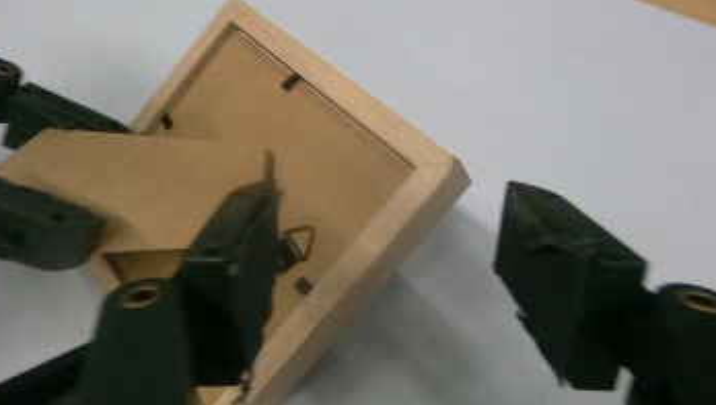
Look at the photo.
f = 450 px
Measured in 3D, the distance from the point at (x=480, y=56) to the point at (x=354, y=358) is 19 cm.
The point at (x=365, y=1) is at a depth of 30 cm.
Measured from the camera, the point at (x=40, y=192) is 12 cm away.
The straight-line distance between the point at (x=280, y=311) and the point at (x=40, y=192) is 8 cm.
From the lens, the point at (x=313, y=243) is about 15 cm away.
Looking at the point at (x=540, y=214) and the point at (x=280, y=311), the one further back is the point at (x=280, y=311).
